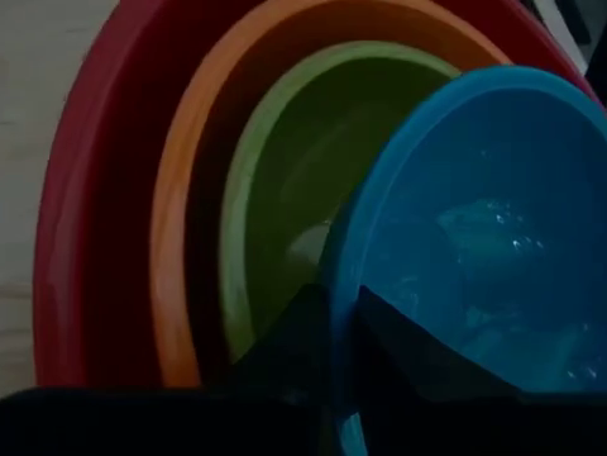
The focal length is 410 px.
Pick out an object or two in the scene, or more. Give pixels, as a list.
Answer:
- green bowl [276,215]
- orange bowl [181,241]

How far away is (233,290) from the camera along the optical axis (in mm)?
98

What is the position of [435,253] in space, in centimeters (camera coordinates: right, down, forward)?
(4.8, 0.9, 15.0)

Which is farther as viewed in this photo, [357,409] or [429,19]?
[429,19]

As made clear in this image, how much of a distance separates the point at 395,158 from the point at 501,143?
64 millimetres

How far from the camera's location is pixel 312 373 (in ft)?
0.20

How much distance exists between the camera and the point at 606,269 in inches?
6.31

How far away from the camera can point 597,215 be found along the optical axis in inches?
6.25

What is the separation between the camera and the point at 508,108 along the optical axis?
133mm

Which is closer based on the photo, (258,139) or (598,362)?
(258,139)

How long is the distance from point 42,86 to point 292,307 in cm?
16.0

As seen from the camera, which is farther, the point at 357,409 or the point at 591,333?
the point at 591,333

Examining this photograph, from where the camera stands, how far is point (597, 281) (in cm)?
16.1

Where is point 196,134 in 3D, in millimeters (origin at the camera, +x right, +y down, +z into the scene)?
(-26, -22, 97)

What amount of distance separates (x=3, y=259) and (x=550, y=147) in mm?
205

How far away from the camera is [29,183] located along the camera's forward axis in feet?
0.53

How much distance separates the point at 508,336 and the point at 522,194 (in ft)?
0.18

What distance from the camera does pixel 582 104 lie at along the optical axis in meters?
0.14
